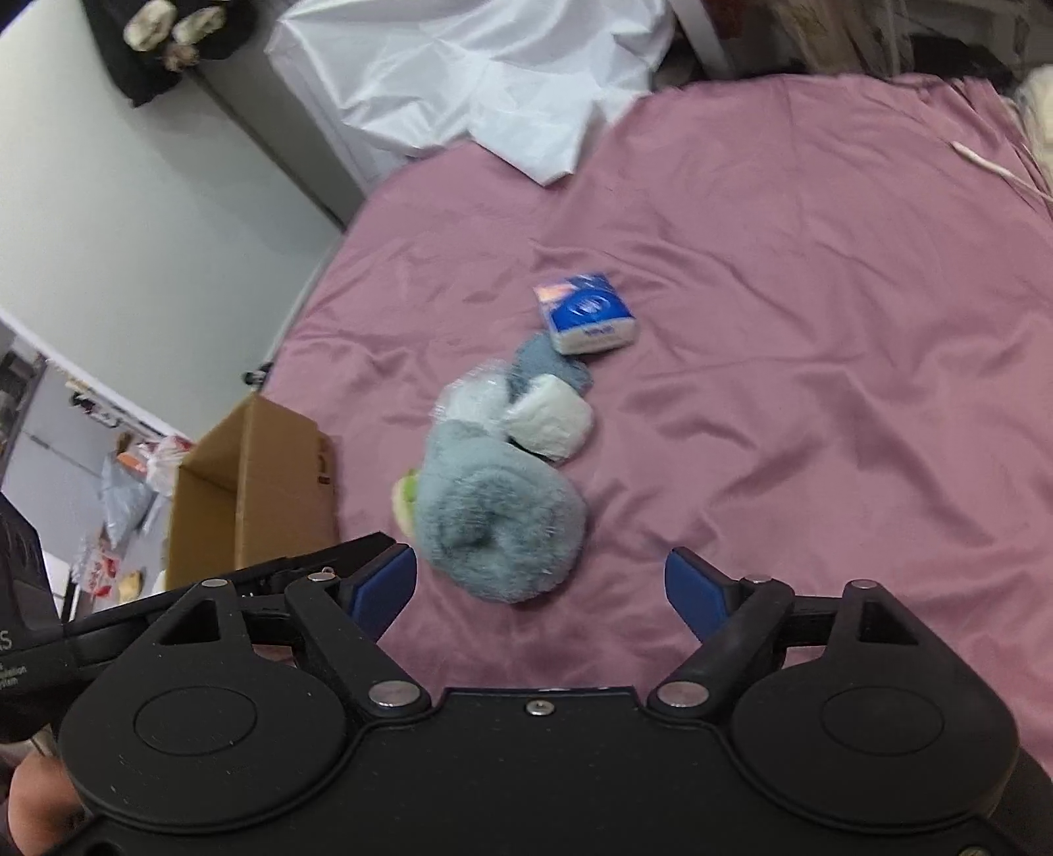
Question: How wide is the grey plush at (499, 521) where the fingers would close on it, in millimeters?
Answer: ~88 mm

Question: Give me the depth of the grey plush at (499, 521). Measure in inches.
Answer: ~9.0 in

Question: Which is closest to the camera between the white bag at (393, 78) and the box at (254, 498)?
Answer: the box

